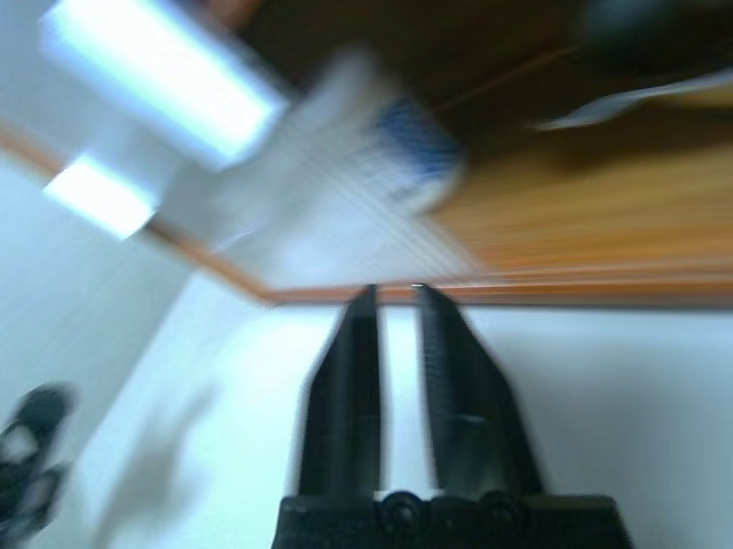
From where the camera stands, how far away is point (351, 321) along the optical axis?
0.10m

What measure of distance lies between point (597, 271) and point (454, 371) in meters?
0.12

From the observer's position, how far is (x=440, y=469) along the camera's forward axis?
7.6 cm

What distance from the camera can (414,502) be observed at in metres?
0.06

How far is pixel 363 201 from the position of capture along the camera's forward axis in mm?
192

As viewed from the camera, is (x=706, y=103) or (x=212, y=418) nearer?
(x=706, y=103)

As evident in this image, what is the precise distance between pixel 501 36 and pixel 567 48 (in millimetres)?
16

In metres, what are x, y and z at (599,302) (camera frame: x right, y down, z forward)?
(0.092, 0.011, 0.174)

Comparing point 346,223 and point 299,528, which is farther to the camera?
point 346,223

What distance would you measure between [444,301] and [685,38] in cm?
7.0

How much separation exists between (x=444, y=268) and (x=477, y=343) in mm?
126

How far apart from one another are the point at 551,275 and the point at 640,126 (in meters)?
0.08

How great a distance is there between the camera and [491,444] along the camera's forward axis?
0.241 ft

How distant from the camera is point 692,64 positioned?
9.0 cm

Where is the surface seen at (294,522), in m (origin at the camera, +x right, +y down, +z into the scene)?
(-0.009, 0.033, 0.061)

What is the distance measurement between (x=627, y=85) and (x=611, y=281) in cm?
9.3

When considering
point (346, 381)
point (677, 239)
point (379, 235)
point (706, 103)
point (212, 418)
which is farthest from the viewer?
point (212, 418)

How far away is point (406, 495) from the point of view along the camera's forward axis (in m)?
0.06

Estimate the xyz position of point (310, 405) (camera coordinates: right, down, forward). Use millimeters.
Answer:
(-9, 23, 81)

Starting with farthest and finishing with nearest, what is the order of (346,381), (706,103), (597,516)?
(706,103) → (346,381) → (597,516)

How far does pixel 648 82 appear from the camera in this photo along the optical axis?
9.8 centimetres

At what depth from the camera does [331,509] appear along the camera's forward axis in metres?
0.06

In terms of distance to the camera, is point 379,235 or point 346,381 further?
point 379,235
